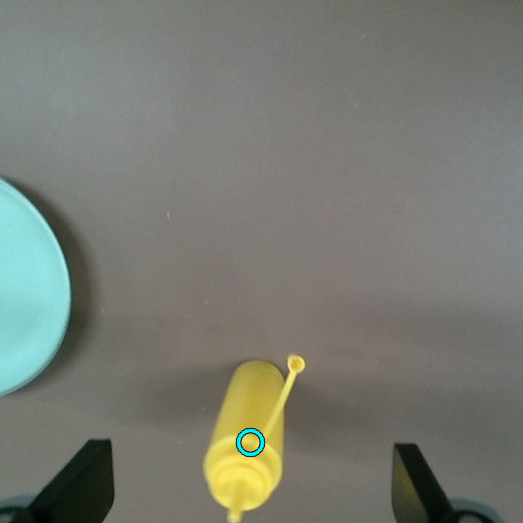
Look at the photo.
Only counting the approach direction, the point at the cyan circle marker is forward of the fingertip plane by 12.2 centimeters.
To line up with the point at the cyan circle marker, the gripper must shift left.
